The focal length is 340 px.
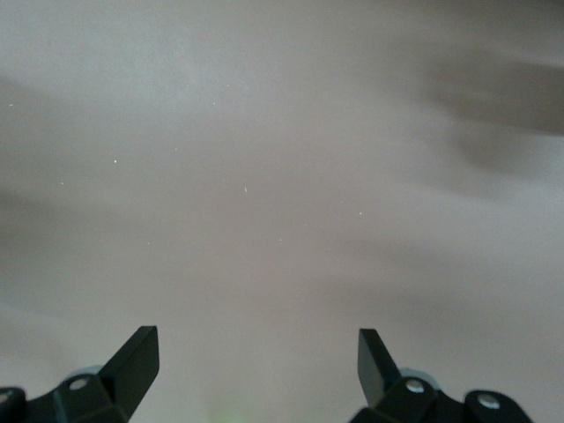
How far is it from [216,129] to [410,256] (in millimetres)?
377

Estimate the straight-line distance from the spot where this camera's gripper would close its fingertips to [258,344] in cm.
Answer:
48.4

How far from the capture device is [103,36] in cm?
51.4

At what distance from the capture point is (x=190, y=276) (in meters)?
0.592

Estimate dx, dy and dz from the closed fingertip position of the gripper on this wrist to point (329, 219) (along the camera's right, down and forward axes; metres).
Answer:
(0.084, -0.048, 0.394)

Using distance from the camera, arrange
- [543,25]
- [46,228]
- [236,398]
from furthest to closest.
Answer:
[236,398], [46,228], [543,25]

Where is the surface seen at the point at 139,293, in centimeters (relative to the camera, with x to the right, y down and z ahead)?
(-25.7, 14.3, 60.4)

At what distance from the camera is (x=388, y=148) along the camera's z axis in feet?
1.731

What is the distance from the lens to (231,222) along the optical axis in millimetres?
567

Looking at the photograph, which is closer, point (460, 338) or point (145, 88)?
point (145, 88)

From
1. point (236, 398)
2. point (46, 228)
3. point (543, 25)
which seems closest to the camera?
point (543, 25)

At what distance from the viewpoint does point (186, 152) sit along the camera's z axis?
1.789 feet

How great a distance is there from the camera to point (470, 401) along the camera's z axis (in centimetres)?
9.7

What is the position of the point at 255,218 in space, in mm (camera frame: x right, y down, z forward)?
(-48, 10, 563)

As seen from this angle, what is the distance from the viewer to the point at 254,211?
1.841 ft

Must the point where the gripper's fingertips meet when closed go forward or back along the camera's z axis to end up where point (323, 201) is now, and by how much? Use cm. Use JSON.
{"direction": "forward", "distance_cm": 38.7}

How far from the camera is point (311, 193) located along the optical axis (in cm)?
55.0

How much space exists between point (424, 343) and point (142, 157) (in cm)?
57.6

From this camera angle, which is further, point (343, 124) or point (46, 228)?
point (46, 228)

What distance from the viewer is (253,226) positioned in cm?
56.6

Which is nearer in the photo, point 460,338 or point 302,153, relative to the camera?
point 302,153

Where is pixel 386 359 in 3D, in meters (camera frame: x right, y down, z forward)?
(0.036, 0.052, 0.121)

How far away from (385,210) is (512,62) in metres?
0.280

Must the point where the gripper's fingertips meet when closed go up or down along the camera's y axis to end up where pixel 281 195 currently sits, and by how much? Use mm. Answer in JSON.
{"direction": "up", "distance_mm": 88}

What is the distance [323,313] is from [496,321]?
296 mm

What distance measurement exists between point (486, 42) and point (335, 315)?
483 millimetres

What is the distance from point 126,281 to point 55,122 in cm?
28.9
